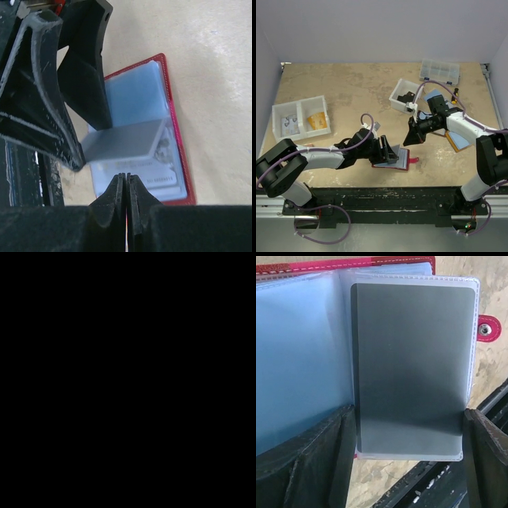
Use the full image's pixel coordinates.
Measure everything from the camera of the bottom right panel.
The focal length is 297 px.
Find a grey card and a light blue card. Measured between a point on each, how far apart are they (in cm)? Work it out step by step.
Grey card: pixel (411, 371), depth ≈ 13.8 cm
Light blue card: pixel (261, 371), depth ≈ 11.5 cm
Difference across the image ≈ 5.8 cm
Depth difference = 13.8 - 11.5 = 2.3 cm
Straight-line distance = √(difference across the image² + depth difference²) = √(5.8² + 2.3²) = 6.2 cm
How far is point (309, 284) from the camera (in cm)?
12.2
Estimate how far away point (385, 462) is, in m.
0.219
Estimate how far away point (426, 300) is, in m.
0.128
